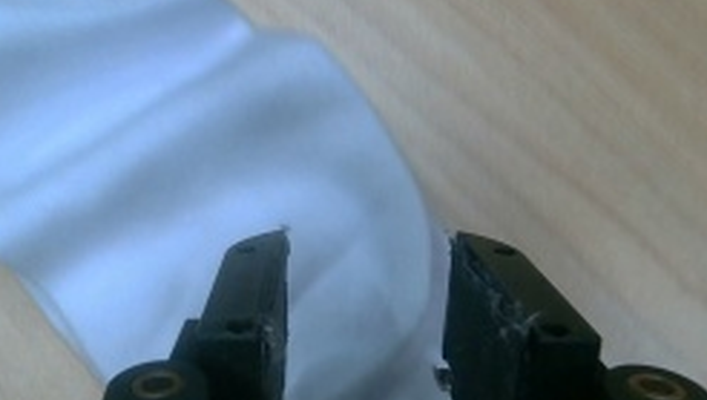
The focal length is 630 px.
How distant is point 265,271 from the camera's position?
3.53 inches

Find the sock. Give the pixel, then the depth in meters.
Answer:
(113, 142), 0.148 meters

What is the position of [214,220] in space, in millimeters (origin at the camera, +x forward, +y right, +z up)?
(146, -33, -5)

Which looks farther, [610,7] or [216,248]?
[610,7]

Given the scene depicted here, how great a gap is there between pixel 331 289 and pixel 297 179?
1.14 inches

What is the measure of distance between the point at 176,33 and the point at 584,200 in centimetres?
11.1

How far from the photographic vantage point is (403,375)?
0.438 feet

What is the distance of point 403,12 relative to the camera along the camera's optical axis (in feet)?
0.57

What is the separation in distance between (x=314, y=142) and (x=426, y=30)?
4.5 centimetres

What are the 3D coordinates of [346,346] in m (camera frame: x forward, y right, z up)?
(0.133, -0.002, -0.032)

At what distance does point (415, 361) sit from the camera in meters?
0.14

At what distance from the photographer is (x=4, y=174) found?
0.482 feet

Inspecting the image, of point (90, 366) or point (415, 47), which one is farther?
point (415, 47)

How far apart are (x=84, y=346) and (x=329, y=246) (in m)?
0.06

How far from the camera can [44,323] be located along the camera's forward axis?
0.462 feet

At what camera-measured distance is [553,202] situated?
0.528 ft

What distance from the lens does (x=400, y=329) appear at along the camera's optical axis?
0.14m
